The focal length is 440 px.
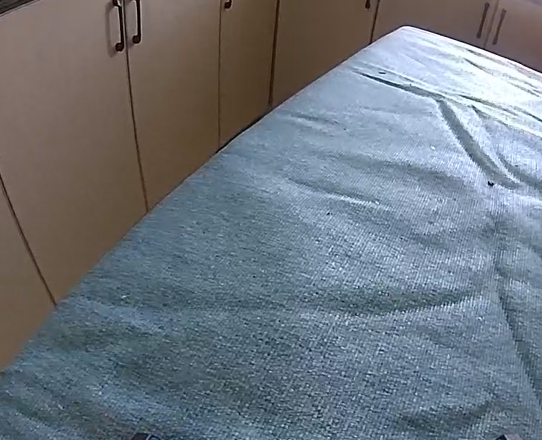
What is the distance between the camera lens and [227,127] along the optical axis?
1524mm

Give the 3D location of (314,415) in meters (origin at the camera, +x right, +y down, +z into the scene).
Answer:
(0.012, 0.058, 0.121)

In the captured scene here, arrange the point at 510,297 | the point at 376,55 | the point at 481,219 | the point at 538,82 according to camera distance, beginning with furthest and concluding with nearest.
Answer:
the point at 538,82 > the point at 376,55 > the point at 481,219 > the point at 510,297

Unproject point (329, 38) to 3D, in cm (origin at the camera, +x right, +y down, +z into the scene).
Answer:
(18.6, -66.4, 148.2)

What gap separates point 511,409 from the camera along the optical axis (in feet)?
0.403

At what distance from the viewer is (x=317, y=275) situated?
0.165 metres

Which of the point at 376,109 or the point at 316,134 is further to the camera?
the point at 376,109

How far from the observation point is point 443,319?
0.500 feet

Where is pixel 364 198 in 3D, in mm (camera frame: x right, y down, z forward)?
(44, -11, 206)

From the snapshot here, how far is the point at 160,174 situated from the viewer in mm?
1240

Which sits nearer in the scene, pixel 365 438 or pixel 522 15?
pixel 365 438

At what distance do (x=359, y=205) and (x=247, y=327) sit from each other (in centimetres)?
8.7

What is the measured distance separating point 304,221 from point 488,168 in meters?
0.133

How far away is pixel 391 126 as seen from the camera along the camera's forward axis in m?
0.270

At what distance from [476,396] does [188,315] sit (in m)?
0.103

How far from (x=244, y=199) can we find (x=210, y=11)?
1.134 m

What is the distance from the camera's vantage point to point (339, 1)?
4.525 feet

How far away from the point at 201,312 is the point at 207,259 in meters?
0.026

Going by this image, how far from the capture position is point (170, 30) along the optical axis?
1.038 metres

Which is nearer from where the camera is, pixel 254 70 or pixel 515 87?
pixel 515 87

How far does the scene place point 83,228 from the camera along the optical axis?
0.997 metres

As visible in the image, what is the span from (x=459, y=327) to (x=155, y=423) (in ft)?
0.371

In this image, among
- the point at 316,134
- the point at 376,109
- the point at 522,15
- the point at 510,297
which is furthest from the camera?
the point at 522,15
